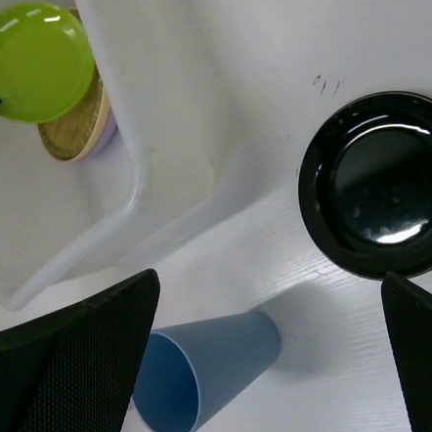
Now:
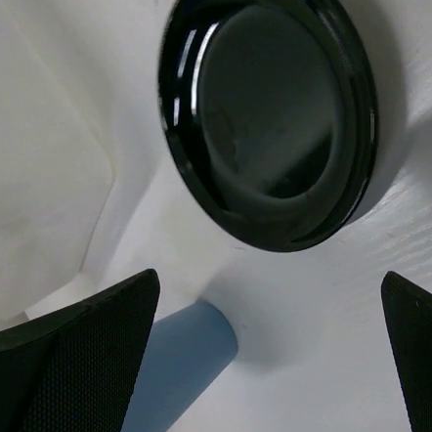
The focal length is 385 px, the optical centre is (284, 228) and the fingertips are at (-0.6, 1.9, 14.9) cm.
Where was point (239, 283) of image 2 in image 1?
[305, 301]
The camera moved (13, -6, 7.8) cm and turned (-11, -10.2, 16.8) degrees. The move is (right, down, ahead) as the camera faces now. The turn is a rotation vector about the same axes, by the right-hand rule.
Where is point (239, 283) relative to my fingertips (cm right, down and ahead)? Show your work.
Match in image 1: (305, 301)
Lens distortion: small
Corrected for the turn = (305, 301) rotated by (11, 10.2, -16.8) degrees = (383, 209)
Shift in x = 383 - 239 = 144 px
Pixels from centre = 383 - 284 = 99 px
Depth = (focal length * move right - pixels from centre * move ahead) / shift = (385 * 13 - 99 * 7.8) / 144 = (5005 - 772.2) / 144 = 4232.8 / 144 = 29.4 cm
Right of the camera = (x - centre x) * depth / focal length = (239 - 284) * 29.4 / 385 = -3.4 cm
Down from the camera = (y - centre y) * depth / focal length = (283 - 228) * 29.4 / 385 = 4.2 cm
From the fingertips = (right, down, depth) - fingertips = (-3.4, 4.2, 29.4) - (-0.6, 1.9, 14.9) = (-2.8, 2.3, 14.5) cm
Between the fingers? no
